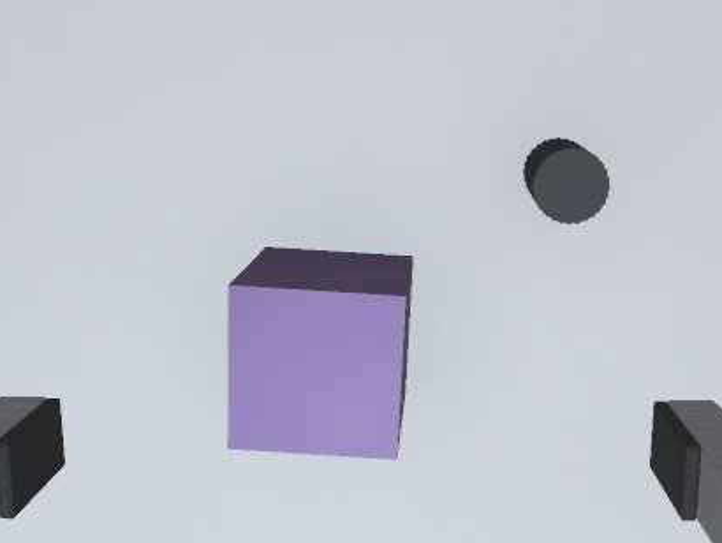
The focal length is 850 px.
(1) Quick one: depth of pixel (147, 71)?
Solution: ~23.5cm
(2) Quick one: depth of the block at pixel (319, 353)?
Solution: ~20.5cm
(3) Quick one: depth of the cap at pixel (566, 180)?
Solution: ~20.3cm
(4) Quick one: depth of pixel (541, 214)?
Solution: ~23.4cm
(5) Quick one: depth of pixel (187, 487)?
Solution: ~26.5cm
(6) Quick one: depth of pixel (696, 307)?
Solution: ~23.6cm
